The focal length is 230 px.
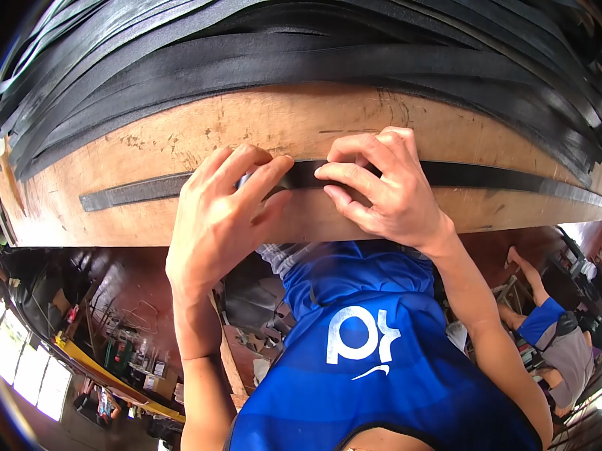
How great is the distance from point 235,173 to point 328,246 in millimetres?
290

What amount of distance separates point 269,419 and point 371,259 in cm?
30.5

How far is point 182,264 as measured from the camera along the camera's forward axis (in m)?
0.176

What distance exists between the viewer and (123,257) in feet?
4.667

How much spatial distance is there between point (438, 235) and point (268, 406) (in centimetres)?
25.4

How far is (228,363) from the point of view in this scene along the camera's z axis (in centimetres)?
94.7

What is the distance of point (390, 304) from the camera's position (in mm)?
310

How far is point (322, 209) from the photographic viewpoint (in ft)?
0.842

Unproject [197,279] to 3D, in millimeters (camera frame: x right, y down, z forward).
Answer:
(-88, 46, 179)

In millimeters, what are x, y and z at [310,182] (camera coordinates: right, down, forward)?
(9, -44, 235)

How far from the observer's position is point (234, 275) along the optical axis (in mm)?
1287

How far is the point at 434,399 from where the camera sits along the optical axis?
0.156 m

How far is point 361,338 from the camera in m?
0.274

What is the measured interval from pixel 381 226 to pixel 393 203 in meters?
0.045

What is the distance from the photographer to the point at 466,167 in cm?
22.0

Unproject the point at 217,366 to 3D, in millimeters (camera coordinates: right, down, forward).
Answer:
(-135, 220, 297)

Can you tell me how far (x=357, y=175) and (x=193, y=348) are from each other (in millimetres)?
306

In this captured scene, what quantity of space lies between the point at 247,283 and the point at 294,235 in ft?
3.591
